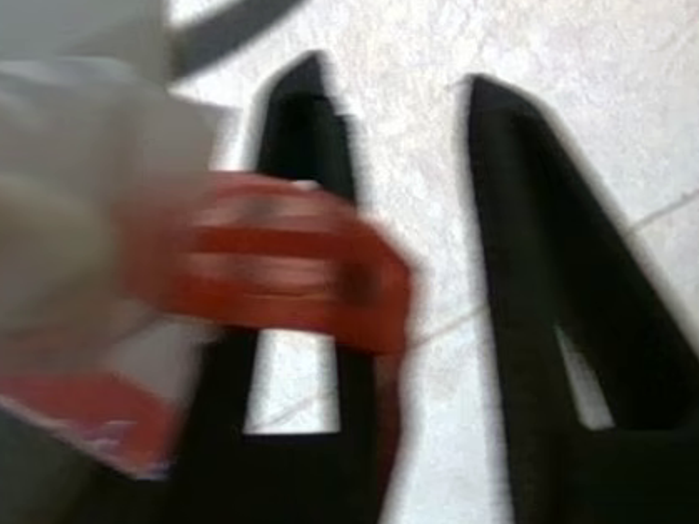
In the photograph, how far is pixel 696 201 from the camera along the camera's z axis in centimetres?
37.6

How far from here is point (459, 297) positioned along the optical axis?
0.34 m

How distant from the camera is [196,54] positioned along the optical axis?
246mm

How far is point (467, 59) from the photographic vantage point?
0.29 metres

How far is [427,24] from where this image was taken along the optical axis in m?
0.28
